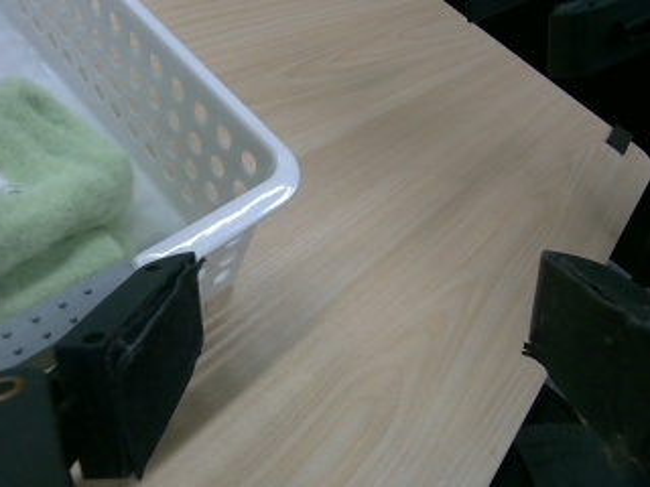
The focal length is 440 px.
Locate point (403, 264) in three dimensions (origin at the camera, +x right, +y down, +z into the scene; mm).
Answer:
(45, 12, 251)

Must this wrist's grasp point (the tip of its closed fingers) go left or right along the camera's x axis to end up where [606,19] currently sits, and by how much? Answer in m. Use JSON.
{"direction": "right", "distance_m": 0.085}

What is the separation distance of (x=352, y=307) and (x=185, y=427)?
9.5 cm

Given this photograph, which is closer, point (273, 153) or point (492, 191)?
point (273, 153)

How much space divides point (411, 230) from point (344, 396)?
114 millimetres

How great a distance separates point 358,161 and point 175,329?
0.742 ft

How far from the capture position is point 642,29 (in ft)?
0.508

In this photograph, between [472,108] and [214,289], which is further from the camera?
[472,108]

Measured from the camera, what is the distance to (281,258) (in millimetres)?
228

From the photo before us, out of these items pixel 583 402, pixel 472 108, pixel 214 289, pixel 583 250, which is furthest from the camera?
pixel 472 108

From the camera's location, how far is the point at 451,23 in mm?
460

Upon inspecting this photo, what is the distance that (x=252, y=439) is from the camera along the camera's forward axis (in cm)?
17.5

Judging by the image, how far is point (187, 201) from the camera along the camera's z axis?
0.207 meters

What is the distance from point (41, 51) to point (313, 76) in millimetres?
172

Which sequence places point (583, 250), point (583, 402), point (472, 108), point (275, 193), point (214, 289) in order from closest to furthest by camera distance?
point (583, 402) < point (275, 193) < point (214, 289) < point (583, 250) < point (472, 108)

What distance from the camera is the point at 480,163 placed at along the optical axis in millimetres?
331

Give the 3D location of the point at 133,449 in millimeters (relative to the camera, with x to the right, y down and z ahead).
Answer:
(-29, 31, 66)

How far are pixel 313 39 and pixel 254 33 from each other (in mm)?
50

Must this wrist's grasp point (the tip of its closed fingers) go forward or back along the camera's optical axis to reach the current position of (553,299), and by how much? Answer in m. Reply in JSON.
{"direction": "back", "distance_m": 0.030}

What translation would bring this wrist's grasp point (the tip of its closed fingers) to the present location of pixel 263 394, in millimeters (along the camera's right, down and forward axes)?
(-38, 56, 73)

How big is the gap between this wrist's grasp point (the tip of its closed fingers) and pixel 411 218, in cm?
16.8

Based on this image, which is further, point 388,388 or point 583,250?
point 583,250

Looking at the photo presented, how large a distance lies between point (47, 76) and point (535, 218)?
1.057 feet

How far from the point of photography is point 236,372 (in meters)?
0.188

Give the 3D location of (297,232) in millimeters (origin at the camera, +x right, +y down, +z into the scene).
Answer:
(-15, -6, 240)

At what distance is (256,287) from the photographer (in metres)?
0.214

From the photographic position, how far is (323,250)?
239 millimetres
